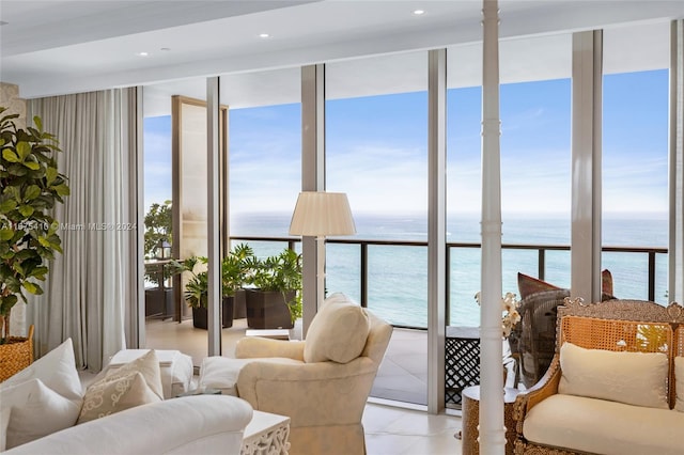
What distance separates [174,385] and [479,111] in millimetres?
2586

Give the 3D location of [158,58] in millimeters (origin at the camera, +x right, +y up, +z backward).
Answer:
(-1430, 1322, -4891)

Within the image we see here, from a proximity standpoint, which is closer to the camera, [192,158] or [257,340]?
[257,340]

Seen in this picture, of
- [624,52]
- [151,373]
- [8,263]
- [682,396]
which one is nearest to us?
[151,373]

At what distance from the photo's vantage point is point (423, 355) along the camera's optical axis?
14.4 ft

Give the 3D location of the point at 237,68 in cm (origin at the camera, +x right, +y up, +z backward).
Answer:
(-80, 122, -481)

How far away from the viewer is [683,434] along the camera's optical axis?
2686 millimetres

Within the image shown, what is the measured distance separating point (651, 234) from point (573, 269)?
0.48 m

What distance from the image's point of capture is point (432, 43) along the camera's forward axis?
405 cm

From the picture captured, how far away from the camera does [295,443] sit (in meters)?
3.26

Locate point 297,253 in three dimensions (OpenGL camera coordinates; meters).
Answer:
(-0.34, -0.20, -4.81)

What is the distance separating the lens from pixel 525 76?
13.3ft

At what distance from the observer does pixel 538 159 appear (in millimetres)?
4012

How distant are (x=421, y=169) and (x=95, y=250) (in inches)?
120

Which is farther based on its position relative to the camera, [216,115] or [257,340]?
[216,115]

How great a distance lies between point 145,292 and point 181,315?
1.48 ft

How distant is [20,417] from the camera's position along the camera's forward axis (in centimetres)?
176

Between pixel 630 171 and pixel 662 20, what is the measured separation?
84 centimetres

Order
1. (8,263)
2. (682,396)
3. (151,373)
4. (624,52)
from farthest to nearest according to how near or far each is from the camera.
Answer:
1. (8,263)
2. (624,52)
3. (682,396)
4. (151,373)

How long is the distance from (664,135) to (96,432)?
3.37m

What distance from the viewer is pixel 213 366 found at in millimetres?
3494

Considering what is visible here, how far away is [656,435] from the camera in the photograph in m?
2.71

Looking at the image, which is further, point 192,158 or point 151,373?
point 192,158
